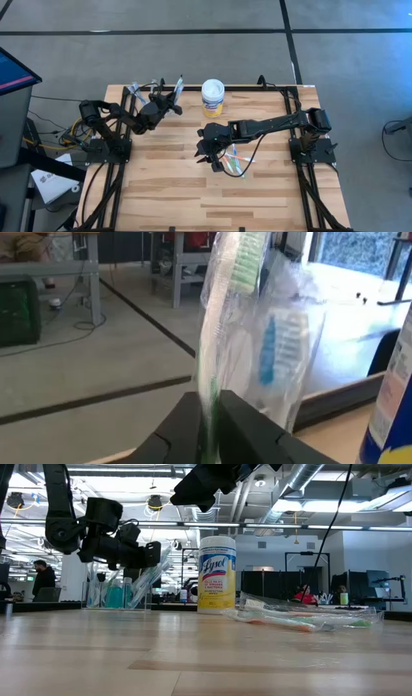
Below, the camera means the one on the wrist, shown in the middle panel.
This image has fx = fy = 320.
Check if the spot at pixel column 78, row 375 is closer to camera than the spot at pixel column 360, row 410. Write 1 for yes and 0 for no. 0
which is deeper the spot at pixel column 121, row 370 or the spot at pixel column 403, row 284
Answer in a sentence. It's the spot at pixel column 403, row 284.
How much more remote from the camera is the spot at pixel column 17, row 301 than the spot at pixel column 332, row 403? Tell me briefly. Looks like 2.08 metres.
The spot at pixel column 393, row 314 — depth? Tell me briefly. Around 3.88 metres.
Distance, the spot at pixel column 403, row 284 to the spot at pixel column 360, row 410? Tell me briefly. Best guess: 4.38 metres.
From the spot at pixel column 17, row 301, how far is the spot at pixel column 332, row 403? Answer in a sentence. It's about 2.68 metres.
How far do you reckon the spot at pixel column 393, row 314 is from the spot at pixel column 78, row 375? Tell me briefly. About 3.53 metres.
